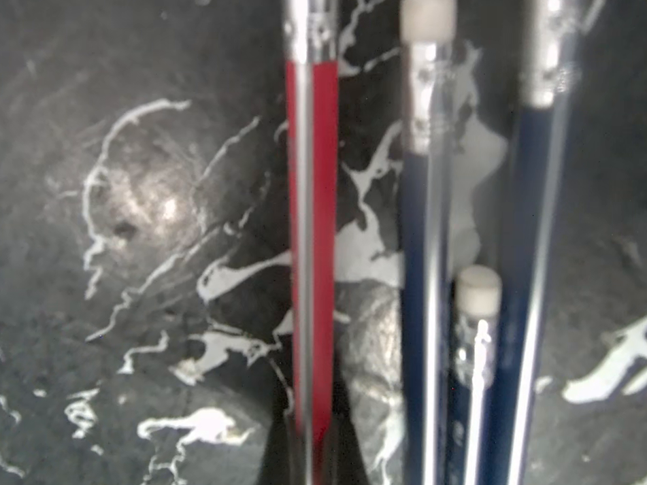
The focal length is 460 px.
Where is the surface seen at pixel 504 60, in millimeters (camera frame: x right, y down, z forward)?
(22, -21, 55)

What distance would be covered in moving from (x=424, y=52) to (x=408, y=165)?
14 mm

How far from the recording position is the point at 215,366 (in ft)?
0.272

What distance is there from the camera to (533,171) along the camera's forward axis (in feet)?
0.197

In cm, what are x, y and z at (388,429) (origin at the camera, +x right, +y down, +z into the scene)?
(1.2, 3.2, 8.9)

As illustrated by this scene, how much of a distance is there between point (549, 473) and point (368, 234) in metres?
0.062

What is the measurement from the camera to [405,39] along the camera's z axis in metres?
0.053

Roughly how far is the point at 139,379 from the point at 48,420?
22mm

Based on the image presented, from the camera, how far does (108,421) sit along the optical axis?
0.091 m

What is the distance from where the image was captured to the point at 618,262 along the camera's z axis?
7.0cm

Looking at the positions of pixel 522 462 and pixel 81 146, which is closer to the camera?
pixel 81 146

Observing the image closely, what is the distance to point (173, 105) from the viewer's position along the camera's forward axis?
0.060 m

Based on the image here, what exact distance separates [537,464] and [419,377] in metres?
0.036

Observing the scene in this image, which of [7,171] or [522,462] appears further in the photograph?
[522,462]

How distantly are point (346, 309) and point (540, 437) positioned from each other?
4.6cm

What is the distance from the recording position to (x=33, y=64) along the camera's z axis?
57mm

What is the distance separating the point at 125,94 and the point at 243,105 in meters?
0.016

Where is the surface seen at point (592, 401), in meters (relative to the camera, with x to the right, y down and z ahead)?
(0.047, 0.026, 0.085)

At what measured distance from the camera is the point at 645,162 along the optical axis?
0.205 feet

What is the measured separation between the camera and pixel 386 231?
68 millimetres
